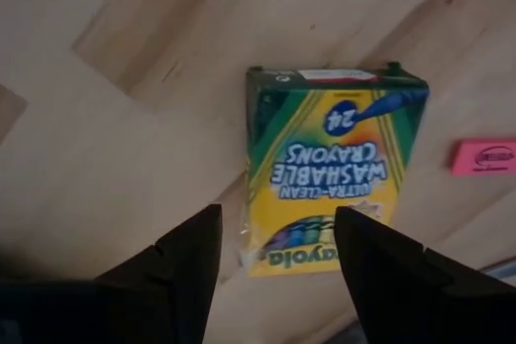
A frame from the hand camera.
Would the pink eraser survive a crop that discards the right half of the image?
No
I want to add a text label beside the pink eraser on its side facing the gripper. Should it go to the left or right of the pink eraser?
Left
